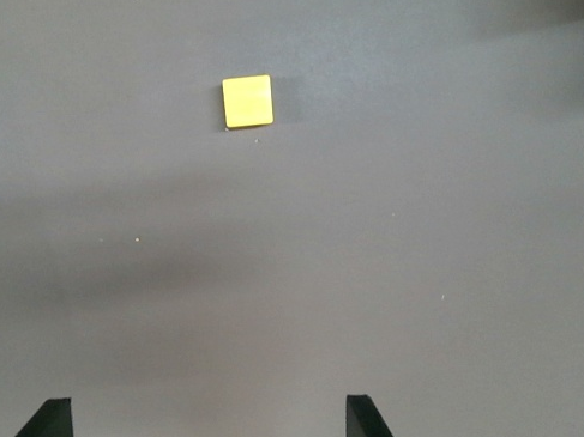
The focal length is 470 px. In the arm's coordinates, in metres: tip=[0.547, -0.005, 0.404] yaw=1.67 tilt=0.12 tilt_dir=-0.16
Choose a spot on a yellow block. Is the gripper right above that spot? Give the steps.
Yellow block: at (248, 99)
Where the gripper would land: (238, 207)
Offset right in the image ≈ 0.014 m
Offset up in the image ≈ 0.123 m
Image right, in the arm's axes = (cos(yaw), sin(yaw)) = (cos(1.67), sin(1.67)) = (-0.099, 0.995)
Image up, in the arm's axes = (-sin(yaw), cos(yaw)) = (-0.995, -0.099)
Move = offset right * image right + offset up * image up = 0.014 * (-0.099, 0.995) + 0.123 * (-0.995, -0.099) = (-0.124, 0.002) m
Goal = tip + move = (0.547, -0.005) + (-0.124, 0.002) = (0.423, -0.003) m
Distance to move = sqrt((-0.124)^2 + 0.002^2) = 0.124 m
Lined up (within 0.02 m)? 0.124 >= 0.02, so no
